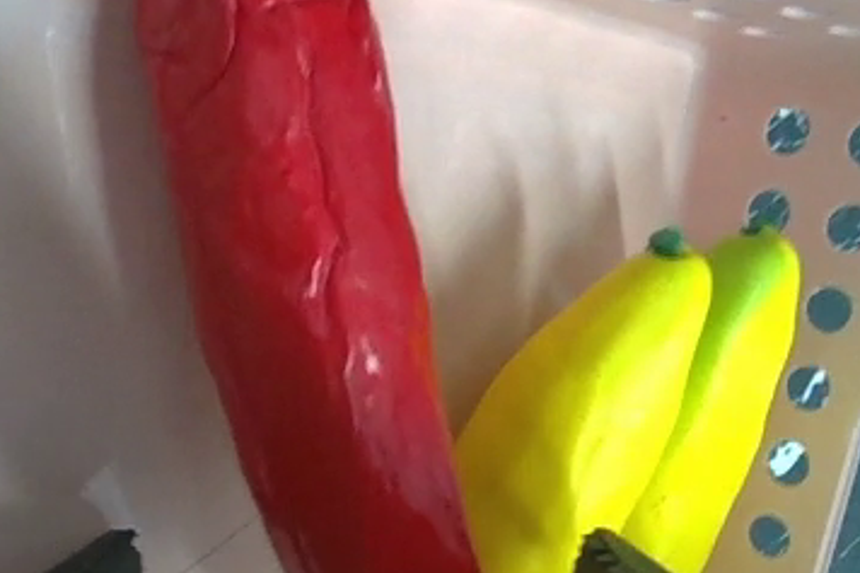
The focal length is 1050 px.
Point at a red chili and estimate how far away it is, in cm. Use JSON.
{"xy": [254, 13], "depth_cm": 11.3}
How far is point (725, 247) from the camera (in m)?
0.17
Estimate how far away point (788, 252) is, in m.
0.17
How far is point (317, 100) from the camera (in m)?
0.12
